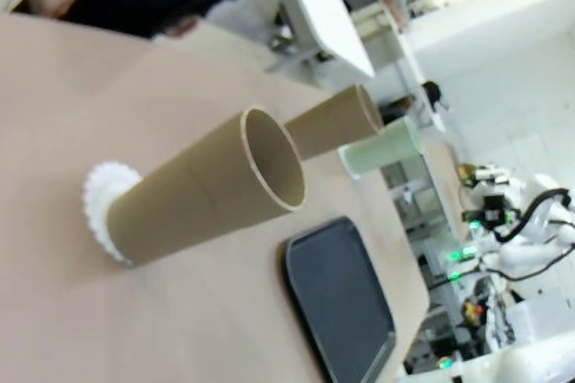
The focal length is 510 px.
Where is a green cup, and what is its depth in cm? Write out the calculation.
Position in the image: (396, 143)
Opposite edges: (343, 161), (417, 134)
Size in pixels = √((417 − 343)² + (161 − 134)²) = 79 px
Physical size ≈ 17.1 cm
Distance from the camera = focal length × physical size / size in pixels = 510 × 17.1 / 79 = 110.4 cm
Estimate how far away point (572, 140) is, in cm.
504.3
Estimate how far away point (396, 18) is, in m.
3.590
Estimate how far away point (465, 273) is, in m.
2.569
